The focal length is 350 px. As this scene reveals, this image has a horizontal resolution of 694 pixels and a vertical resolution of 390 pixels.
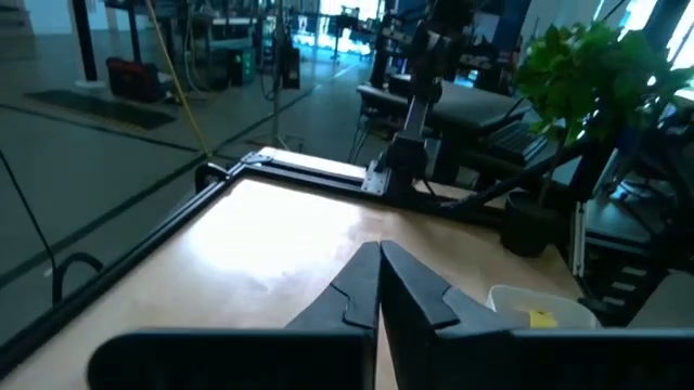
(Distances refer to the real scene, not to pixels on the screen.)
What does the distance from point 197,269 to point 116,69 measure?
14.058ft

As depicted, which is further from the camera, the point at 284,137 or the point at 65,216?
the point at 284,137

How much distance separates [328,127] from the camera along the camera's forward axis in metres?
3.725

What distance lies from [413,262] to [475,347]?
0.137ft

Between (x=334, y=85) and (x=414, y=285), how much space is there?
5.410m

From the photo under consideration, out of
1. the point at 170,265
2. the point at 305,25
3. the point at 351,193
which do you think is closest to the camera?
the point at 170,265

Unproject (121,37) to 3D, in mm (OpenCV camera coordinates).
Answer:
(-3189, -2254, 4856)

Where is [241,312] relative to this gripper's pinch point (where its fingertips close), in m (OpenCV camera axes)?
(-0.159, 0.138, 0.371)

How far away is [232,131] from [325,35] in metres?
2.532

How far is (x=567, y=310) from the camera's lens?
461 millimetres

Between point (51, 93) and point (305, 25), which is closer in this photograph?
point (51, 93)

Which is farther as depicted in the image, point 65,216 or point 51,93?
point 51,93

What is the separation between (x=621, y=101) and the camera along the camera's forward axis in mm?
502

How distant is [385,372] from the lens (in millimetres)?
430

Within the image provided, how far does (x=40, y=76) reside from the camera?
13.724 ft

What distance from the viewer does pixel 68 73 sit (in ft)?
14.670

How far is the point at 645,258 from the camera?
2.428 feet

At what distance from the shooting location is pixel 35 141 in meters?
2.742

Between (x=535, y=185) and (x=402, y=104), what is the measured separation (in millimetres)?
535

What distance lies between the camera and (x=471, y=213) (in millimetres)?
794

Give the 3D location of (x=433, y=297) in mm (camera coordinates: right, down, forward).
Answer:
(16, 19, 68)

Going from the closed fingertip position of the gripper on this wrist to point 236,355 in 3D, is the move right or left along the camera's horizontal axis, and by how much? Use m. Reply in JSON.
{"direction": "left", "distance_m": 0.021}

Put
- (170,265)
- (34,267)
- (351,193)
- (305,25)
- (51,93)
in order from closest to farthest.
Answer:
(170,265)
(351,193)
(34,267)
(51,93)
(305,25)

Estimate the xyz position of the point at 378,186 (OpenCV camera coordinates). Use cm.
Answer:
(6.9, -2.7, 83.8)

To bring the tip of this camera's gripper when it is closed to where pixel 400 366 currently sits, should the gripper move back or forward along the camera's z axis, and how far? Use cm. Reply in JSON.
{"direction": "back", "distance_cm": 2.5}

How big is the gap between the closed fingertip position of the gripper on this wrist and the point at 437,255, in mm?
583

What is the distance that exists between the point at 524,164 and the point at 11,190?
2.826m
